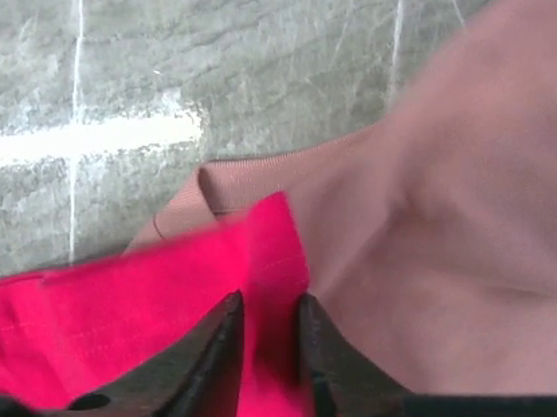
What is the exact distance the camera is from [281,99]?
0.190m

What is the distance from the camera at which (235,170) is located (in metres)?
0.192

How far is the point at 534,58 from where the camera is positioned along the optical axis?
16.2 centimetres

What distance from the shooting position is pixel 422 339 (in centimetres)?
17.9

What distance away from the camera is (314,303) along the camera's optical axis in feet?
0.428

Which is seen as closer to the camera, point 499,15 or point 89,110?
point 499,15

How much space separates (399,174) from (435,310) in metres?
0.048

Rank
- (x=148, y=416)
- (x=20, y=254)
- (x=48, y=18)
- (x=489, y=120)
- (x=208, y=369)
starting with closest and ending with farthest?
(x=148, y=416) < (x=208, y=369) < (x=489, y=120) < (x=48, y=18) < (x=20, y=254)

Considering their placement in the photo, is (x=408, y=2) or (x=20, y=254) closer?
(x=408, y=2)

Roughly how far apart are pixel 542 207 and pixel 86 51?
0.165 m

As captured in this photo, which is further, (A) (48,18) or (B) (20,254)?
(B) (20,254)

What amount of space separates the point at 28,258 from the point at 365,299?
0.443ft

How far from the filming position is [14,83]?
19.8cm

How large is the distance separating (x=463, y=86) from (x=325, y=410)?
12.8 centimetres

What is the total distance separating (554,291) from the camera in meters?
0.171

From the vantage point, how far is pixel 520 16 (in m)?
0.164

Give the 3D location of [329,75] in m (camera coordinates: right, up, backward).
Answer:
(0.018, 0.046, -0.187)

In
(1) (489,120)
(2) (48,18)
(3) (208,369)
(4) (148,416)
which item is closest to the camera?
(4) (148,416)

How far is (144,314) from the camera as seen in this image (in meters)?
0.180

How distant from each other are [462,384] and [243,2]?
152 mm

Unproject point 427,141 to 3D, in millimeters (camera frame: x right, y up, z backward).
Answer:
(48, 22, -171)

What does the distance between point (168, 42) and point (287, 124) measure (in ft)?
0.166

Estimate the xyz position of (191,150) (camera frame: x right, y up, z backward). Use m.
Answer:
(-0.032, 0.021, -0.197)
